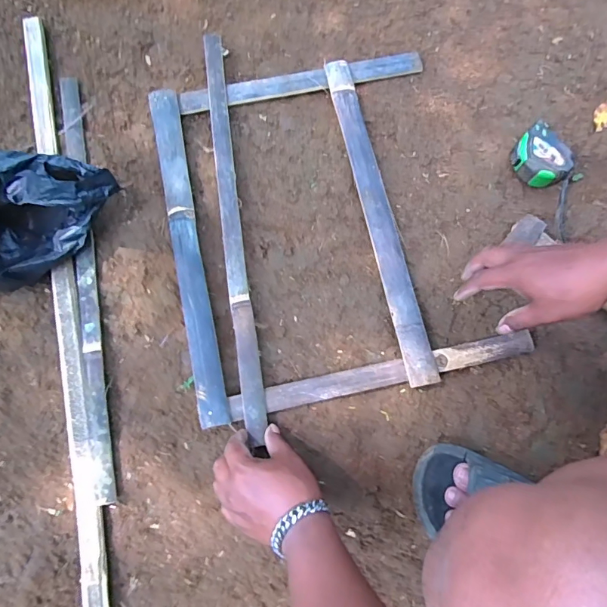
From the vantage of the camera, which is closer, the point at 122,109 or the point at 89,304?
the point at 89,304

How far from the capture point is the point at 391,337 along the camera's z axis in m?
0.563

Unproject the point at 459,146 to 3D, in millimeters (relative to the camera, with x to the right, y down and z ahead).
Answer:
(227, -229, 627)

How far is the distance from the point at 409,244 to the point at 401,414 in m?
0.227

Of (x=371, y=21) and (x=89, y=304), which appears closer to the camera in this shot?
(x=89, y=304)

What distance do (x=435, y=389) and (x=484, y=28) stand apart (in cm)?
56.5

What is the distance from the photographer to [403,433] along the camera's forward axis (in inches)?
21.11

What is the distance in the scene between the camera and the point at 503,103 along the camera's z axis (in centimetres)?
64.2

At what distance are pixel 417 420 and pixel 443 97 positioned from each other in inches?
18.64

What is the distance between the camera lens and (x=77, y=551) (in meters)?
0.510

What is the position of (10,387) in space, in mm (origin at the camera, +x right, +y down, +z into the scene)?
(-373, 107, 548)

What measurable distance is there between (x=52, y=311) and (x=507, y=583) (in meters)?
0.582

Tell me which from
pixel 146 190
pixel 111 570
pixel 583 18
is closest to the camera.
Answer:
pixel 111 570

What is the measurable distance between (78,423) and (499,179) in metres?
0.648

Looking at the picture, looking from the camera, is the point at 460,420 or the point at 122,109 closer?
the point at 460,420

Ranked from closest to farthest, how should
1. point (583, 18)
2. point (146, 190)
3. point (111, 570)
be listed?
point (111, 570) → point (146, 190) → point (583, 18)

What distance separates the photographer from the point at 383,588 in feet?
1.634

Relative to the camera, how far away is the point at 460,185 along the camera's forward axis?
0.608 metres

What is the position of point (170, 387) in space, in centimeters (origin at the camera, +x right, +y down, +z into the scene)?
(-17.1, 10.8, 55.2)

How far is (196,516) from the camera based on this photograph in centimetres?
52.0

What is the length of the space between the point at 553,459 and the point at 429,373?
18.0cm

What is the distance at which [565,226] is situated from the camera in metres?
0.598

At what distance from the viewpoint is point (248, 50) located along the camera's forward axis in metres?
0.654
